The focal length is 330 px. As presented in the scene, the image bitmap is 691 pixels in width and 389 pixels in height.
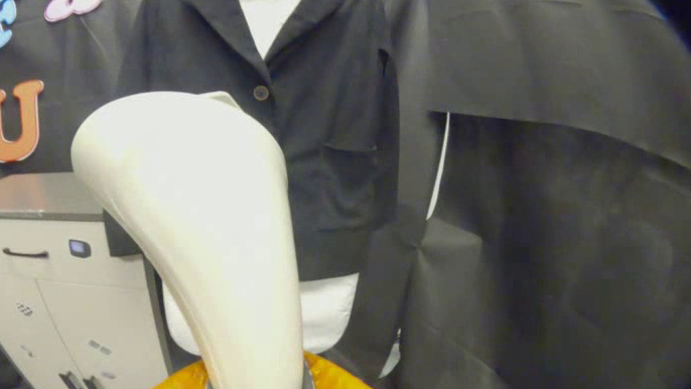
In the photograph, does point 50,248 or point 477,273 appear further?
point 477,273

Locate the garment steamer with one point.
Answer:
[204, 263]

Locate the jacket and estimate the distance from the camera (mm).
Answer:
(314, 92), 404 mm

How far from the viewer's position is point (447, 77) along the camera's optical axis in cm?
86.7

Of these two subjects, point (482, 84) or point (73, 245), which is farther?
point (482, 84)

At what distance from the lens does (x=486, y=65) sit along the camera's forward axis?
702 millimetres

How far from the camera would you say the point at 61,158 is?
65.6 cm

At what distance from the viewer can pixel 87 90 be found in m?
0.635

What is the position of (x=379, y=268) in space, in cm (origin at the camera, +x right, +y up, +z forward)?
(12.4, -28.6, 109.4)

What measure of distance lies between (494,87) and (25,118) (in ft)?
4.158

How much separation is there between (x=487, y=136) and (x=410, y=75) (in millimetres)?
354

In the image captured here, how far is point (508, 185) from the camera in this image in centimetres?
77.3

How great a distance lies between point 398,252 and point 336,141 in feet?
2.504

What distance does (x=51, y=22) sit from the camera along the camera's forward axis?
19.90 inches

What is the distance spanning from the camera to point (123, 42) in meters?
0.636

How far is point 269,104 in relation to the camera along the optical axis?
37.2cm

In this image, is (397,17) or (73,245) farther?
(397,17)

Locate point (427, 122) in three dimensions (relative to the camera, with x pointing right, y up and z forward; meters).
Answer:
(0.273, 0.265, 1.004)

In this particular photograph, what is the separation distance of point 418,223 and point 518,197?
41.7 centimetres
